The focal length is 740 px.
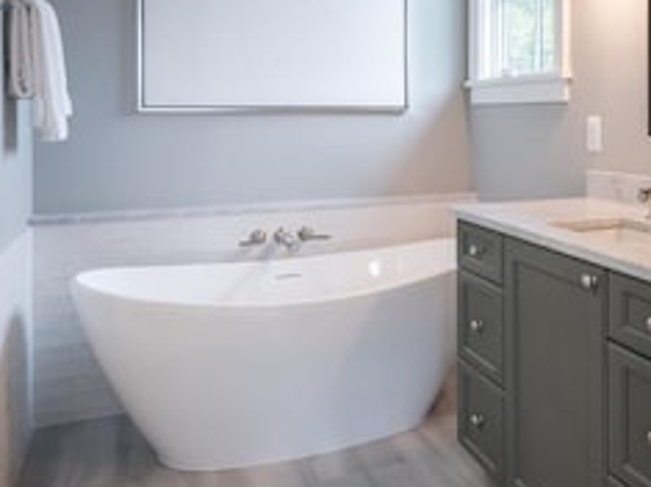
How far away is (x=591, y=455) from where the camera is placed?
182cm

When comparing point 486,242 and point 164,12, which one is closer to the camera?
point 486,242

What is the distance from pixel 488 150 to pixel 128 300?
5.69 feet

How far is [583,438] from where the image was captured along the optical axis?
185 cm

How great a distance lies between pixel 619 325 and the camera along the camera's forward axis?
163 centimetres

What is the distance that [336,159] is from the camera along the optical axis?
11.9 feet

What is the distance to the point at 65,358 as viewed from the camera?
343cm

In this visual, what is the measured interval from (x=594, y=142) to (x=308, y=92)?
1.42 meters

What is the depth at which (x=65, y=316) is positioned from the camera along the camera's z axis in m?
3.42

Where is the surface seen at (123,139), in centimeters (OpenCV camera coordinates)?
(-80, -47, 340)

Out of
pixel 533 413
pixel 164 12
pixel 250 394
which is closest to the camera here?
pixel 533 413

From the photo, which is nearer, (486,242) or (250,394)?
(486,242)

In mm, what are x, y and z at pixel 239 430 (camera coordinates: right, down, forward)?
(-243, 612, 2842)

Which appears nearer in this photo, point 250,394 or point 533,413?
point 533,413

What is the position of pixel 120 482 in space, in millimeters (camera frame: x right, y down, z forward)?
(-613, 755, 2888)

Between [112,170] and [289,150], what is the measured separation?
0.72m

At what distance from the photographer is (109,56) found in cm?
334

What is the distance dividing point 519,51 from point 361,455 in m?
1.79

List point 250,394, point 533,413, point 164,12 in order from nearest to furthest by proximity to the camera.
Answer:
point 533,413 → point 250,394 → point 164,12

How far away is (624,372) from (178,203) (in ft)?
7.57

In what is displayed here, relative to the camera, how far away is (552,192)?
9.73 ft

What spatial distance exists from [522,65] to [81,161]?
1.89 meters

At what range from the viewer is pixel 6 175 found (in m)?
2.75
